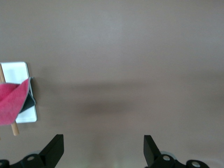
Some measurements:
**If the hand keeps moving straight where it points, how far until the fingertips are level with the towel located at [10, 103] in cm?**
26.3

**Is the tool tip left of the towel located at [10, 103]? Return a boolean.**
False

